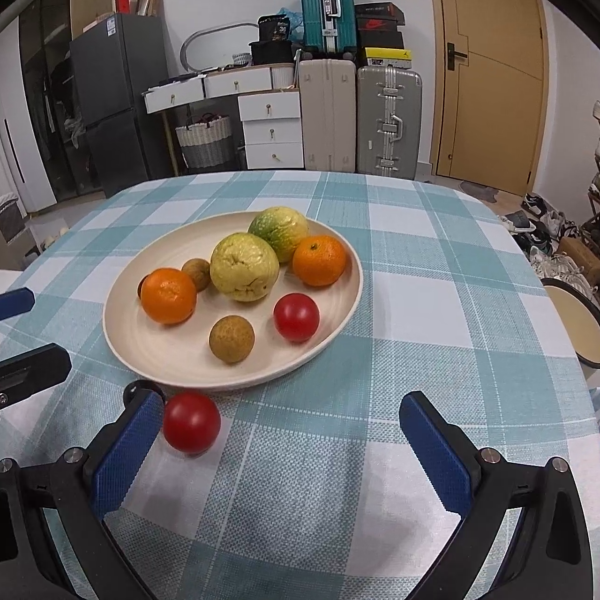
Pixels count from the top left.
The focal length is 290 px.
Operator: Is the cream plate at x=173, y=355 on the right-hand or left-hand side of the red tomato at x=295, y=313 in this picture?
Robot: left
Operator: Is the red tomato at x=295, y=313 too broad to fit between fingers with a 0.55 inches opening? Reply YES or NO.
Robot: YES
